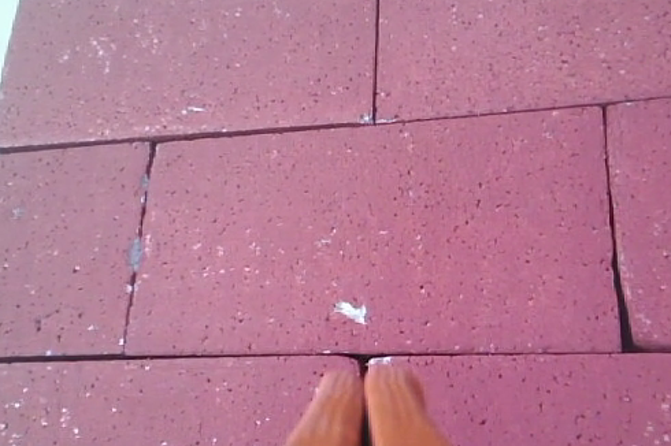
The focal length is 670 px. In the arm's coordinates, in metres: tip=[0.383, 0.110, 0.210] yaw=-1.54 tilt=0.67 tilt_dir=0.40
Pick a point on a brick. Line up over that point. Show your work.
Brick: pixel (462, 229)
Spot straight below the gripper: (476, 421)
Offset right in the image ~ -0.005 m
Offset up in the image ~ 0.088 m
Image right, in the arm's axes = (cos(yaw), sin(yaw)) = (cos(-1.54), sin(-1.54)) = (0.031, -1.000)
Image up, in the arm's axes = (-sin(yaw), cos(yaw)) = (1.000, 0.031)
Move = offset right * image right + offset up * image up = -0.005 * (0.031, -1.000) + 0.088 * (1.000, 0.031) = (0.088, 0.008) m
New position = tip + move = (0.383, 0.110) + (0.088, 0.008) = (0.471, 0.118) m
Distance to move = sqrt(0.088**2 + 0.008**2) = 0.088 m
Lined up already (within 0.02 m)? 0.088 >= 0.02, so no
